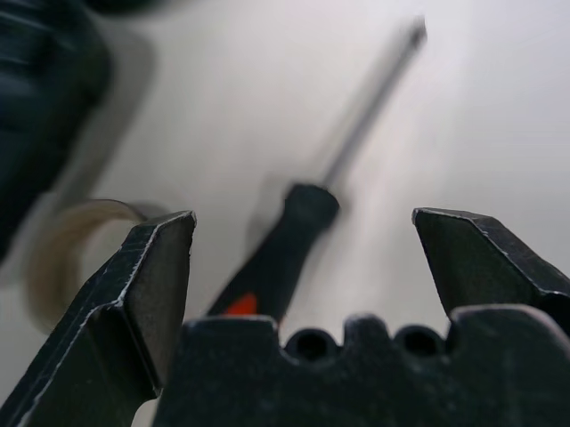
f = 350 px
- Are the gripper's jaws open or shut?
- The jaws are open.
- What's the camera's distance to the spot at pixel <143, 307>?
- approx. 6.5 cm
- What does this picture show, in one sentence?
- It shows a gripper's view of a screwdriver lying on a pale surface, with a beige ring-shaped object and a dark object off to the left.
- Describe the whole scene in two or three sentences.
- A screwdriver with a black and orange-red handle lies diagonally on a pale, plain surface. To its left are a beige ring-shaped object and a blurry, dark, bulky object. The dark jaws of a gripper come into view along the bottom of the photo.
